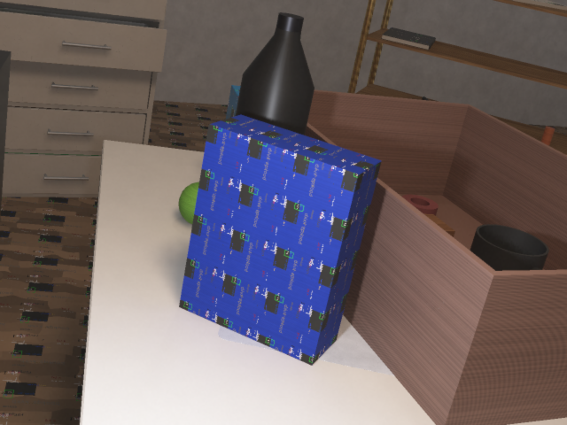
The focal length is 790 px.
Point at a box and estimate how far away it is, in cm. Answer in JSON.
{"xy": [276, 235], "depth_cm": 79.5}
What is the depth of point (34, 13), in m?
2.484
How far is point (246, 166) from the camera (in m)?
0.790
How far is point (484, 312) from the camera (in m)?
0.707
